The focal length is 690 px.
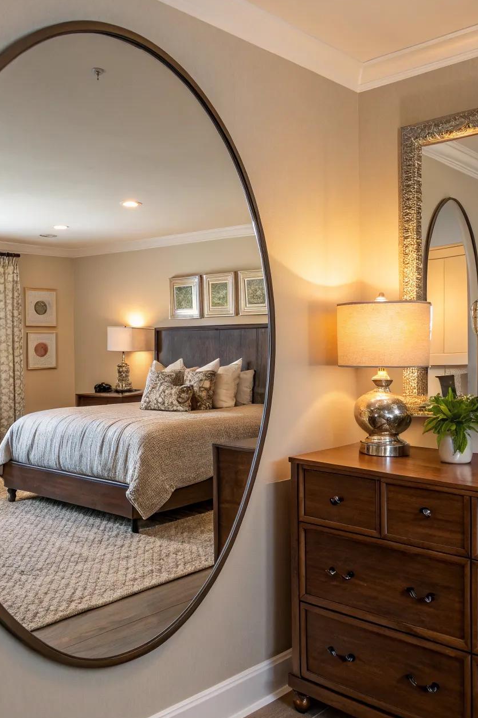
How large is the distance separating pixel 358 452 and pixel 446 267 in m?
0.82

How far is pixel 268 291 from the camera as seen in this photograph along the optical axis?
2544 millimetres

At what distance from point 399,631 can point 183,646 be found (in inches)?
28.6

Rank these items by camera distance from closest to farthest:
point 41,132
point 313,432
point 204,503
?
point 41,132 → point 204,503 → point 313,432

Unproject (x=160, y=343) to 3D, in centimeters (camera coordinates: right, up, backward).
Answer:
(-25, 5, -219)

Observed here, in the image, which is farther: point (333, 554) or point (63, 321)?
point (333, 554)

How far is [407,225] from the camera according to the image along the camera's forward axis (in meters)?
2.86

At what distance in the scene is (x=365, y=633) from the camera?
7.77 feet

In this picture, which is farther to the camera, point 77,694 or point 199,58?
point 199,58

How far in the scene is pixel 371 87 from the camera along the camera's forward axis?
9.83ft

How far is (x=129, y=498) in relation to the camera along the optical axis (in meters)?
2.05

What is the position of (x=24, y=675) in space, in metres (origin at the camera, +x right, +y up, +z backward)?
(-0.59, -0.87, -1.87)

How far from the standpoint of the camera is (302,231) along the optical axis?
276cm

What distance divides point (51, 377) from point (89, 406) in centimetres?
15

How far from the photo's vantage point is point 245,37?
2.51 m

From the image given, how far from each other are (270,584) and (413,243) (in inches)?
58.5

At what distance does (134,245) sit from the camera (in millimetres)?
2173

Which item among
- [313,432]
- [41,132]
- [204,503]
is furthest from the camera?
[313,432]

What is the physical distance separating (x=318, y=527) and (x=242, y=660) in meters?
0.58

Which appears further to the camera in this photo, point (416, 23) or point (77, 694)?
point (416, 23)

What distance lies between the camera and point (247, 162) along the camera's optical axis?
2524mm

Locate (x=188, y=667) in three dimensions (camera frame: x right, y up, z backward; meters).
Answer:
(-0.17, -1.06, -2.34)

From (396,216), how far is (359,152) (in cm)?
37
